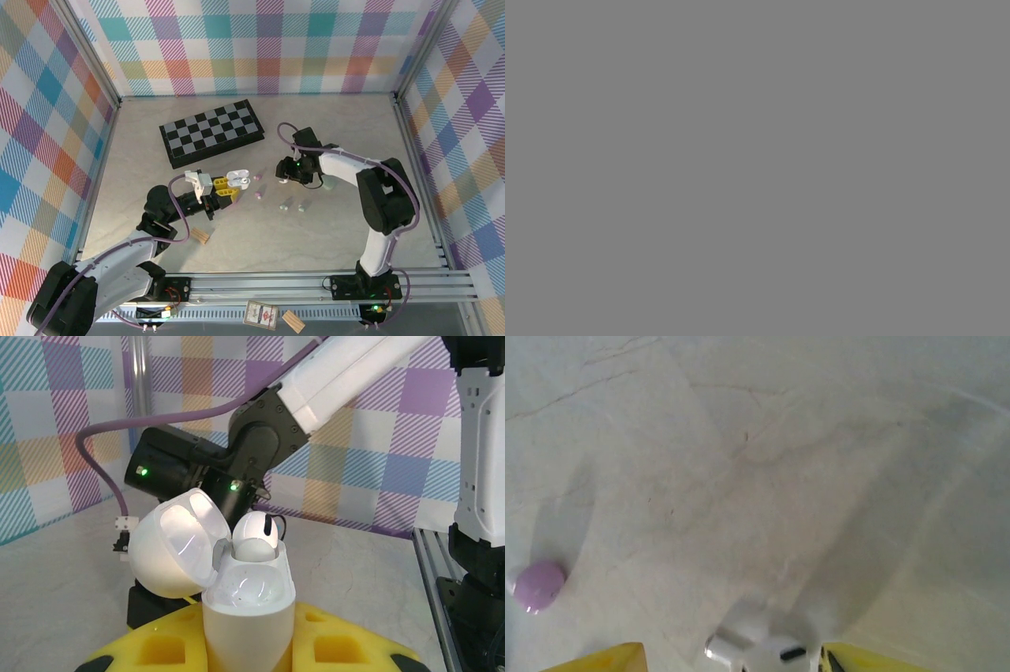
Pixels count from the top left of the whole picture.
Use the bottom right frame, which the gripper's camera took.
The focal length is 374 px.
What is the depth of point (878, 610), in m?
0.094
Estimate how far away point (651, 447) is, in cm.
11.3
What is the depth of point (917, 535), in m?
0.086
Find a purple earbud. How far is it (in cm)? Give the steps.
Location: (539, 584)
Endpoints: (516, 599), (557, 564)
Size in pixels = √((557 - 516)² + (599 - 564)²) = 54 px
True size ≈ 2.0 cm
Distance from the camera = focal length · true size / size in pixels = 374 · 2.0 / 54 = 13.9 cm
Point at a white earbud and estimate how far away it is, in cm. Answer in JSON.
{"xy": [762, 658], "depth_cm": 9.7}
